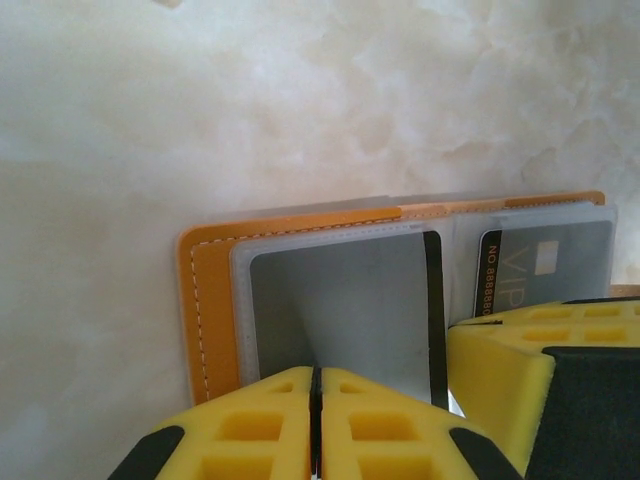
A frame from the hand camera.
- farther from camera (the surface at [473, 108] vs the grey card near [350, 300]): The surface at [473, 108]
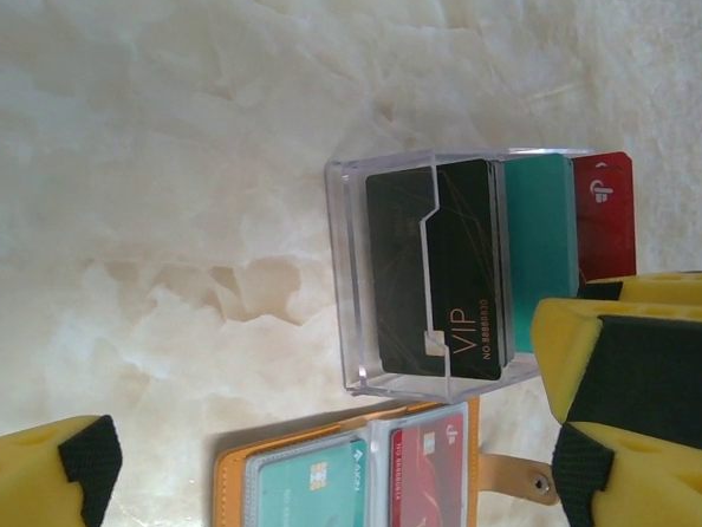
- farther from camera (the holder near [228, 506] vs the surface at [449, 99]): The surface at [449, 99]
